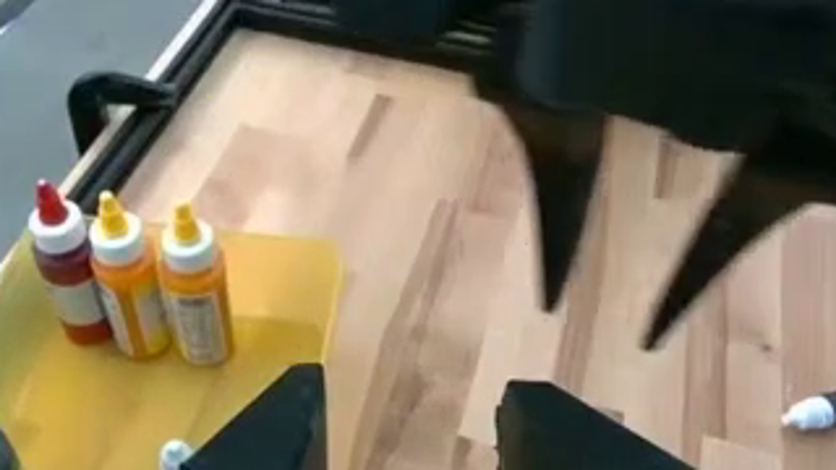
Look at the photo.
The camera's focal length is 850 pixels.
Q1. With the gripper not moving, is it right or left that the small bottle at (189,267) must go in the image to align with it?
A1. right

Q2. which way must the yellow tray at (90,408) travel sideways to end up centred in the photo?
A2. right

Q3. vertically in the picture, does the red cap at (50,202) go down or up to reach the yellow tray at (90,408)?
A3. down

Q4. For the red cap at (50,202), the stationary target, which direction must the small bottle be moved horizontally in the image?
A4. left

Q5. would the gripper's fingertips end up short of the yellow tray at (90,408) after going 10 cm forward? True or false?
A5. true

